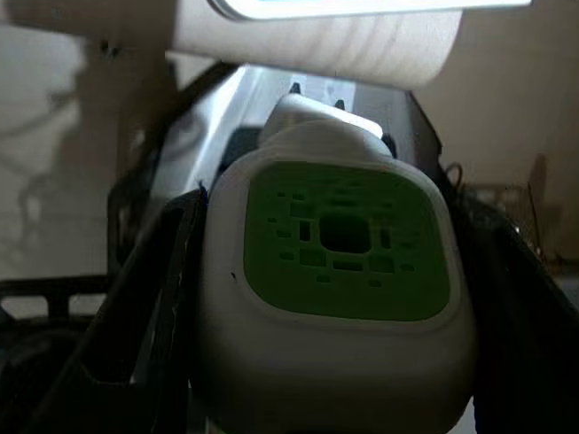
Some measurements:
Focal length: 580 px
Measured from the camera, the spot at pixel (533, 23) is 44in away.
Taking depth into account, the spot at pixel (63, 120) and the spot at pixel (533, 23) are 35in apart.
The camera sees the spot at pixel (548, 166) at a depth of 50in.
